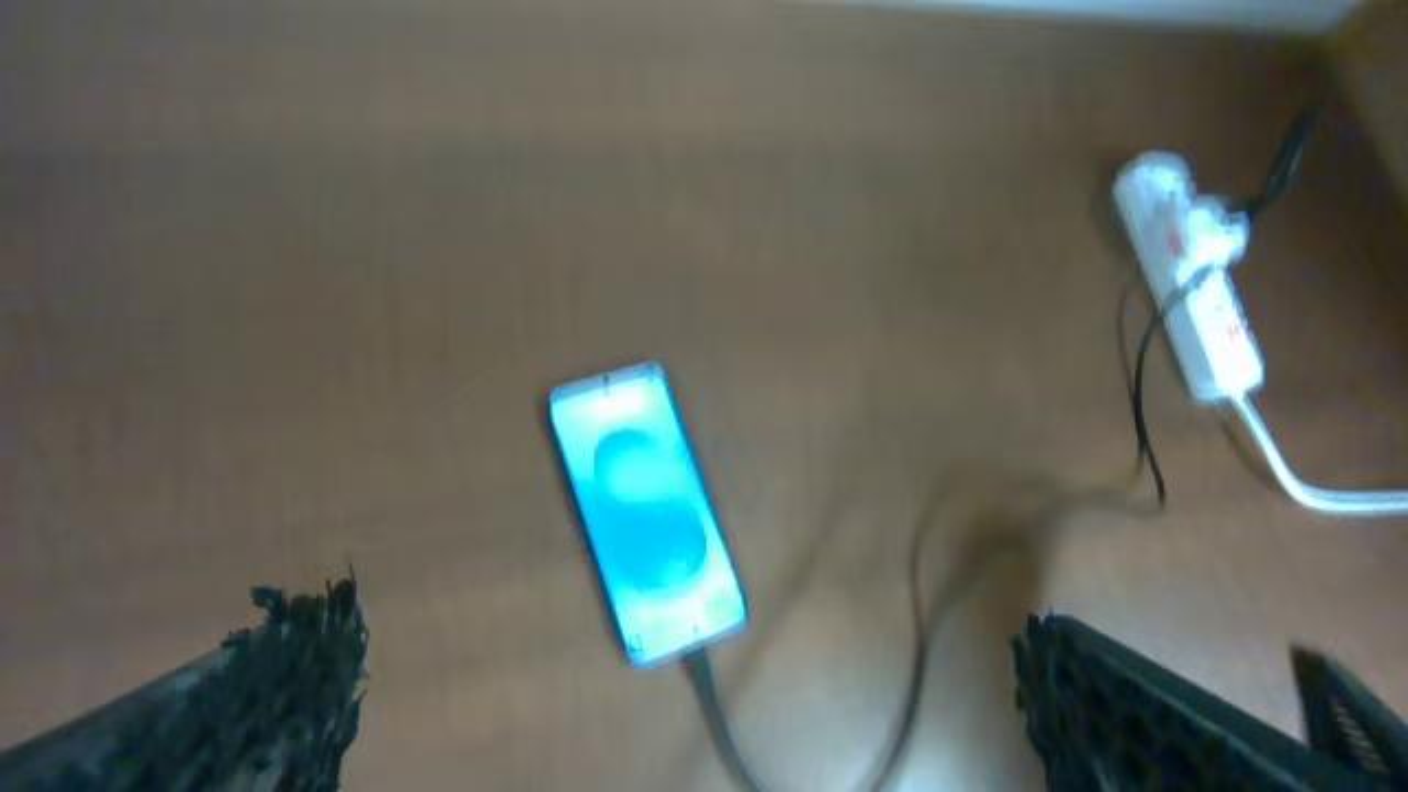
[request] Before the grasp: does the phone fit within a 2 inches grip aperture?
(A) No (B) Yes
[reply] (A)
